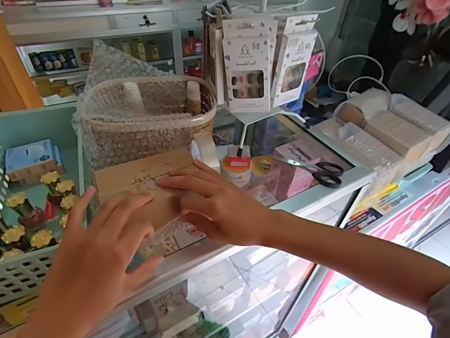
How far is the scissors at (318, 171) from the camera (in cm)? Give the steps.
Opposite edges: (264, 154), (341, 183)
Real size across the view ≈ 15.5 cm
Apparent size = sqrt((341 - 264)^2 + (183 - 154)^2) = 82 px
Focal length ≈ 270 px
Depth = focal length * real size / apparent size = 270 * 15.5 / 82 = 51.0 cm
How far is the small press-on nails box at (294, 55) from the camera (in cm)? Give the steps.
Opposite edges: (296, 14), (292, 102)
Real size across the view ≈ 14.6 cm
Apparent size = sqrt((296 - 292)^2 + (102 - 14)^2) = 88 px
Depth = focal length * real size / apparent size = 270 * 14.6 / 88 = 44.8 cm
